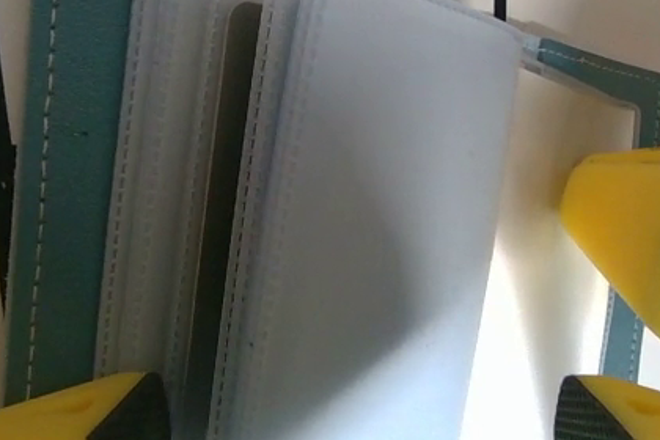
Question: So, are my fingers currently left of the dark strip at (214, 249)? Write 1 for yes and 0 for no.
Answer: 0

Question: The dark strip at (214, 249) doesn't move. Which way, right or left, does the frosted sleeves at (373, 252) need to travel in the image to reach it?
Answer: Left.

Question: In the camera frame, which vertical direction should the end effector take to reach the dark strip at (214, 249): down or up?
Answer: Up.

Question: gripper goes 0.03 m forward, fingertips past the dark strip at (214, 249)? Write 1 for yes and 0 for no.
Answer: 1

